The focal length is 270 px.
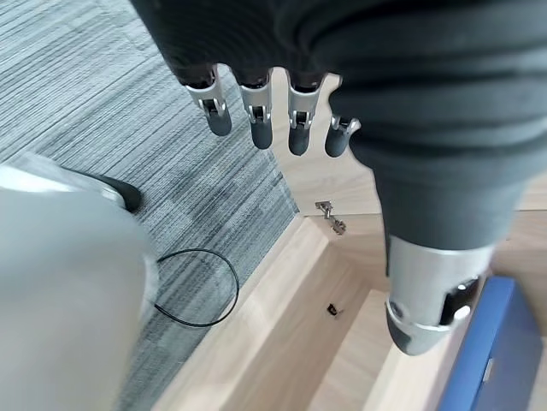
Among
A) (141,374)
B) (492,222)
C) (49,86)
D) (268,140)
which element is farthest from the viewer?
(141,374)

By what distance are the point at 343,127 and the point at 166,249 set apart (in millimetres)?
565

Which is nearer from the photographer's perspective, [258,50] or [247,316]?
[258,50]

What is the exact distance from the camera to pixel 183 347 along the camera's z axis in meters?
0.629

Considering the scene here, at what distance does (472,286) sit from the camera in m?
0.075

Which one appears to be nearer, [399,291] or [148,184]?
[399,291]

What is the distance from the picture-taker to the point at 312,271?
0.725 metres

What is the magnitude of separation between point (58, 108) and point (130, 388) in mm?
583

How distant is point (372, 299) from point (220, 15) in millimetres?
849

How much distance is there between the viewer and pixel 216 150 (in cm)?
67.2

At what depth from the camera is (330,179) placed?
0.593m

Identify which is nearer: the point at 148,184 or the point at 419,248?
the point at 419,248

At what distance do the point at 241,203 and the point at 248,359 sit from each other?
0.378 m

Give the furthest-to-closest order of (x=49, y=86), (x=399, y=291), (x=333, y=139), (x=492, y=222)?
(x=49, y=86), (x=333, y=139), (x=399, y=291), (x=492, y=222)

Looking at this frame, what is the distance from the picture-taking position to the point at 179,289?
2.051ft

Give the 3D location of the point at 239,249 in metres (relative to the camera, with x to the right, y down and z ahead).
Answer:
(-0.104, 0.078, 0.702)

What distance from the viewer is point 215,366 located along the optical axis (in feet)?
1.954

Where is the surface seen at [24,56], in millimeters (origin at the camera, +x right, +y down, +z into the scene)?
(-467, -300, 489)

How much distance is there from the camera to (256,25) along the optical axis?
6.4 cm

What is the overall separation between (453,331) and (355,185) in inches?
11.63

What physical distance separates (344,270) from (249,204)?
0.334m

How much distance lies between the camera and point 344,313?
0.778 m

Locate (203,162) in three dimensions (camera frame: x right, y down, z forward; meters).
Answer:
(-0.184, -0.140, 0.655)
